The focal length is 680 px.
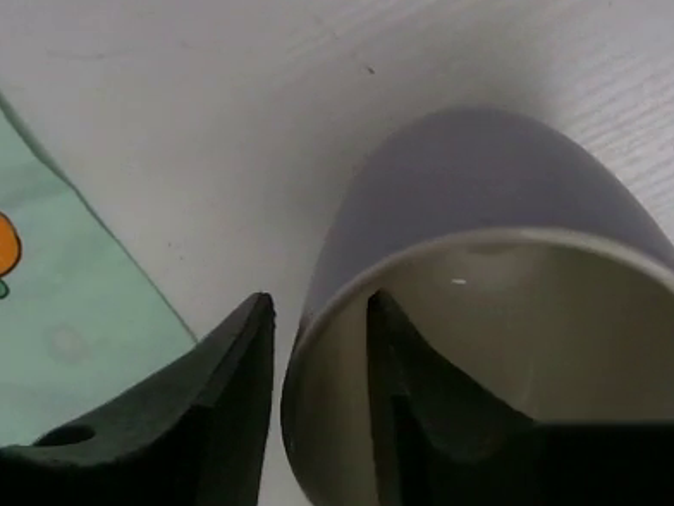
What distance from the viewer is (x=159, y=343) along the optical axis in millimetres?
248

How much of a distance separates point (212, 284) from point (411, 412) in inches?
6.30

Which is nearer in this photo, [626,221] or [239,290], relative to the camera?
[626,221]

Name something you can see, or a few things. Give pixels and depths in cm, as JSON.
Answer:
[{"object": "grey-blue mug", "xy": [496, 186], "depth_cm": 12.6}]

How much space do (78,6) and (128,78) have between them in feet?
0.080

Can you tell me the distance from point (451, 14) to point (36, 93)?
0.127 metres

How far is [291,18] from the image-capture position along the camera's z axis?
19.1cm

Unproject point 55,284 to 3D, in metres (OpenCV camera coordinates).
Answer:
(-0.099, 0.011, 0.239)

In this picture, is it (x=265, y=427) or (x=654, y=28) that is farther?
(x=654, y=28)

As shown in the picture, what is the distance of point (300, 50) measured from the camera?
19.5 centimetres

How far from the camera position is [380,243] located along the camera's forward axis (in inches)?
4.60

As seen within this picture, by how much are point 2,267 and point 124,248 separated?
0.046 metres

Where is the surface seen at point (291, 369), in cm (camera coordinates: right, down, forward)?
(-0.8, 2.1, 12.6)

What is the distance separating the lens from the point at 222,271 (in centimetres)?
23.2

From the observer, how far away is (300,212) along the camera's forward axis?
0.720 feet

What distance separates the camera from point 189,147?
21.1cm

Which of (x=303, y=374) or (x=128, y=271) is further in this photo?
(x=128, y=271)

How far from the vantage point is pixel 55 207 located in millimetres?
225
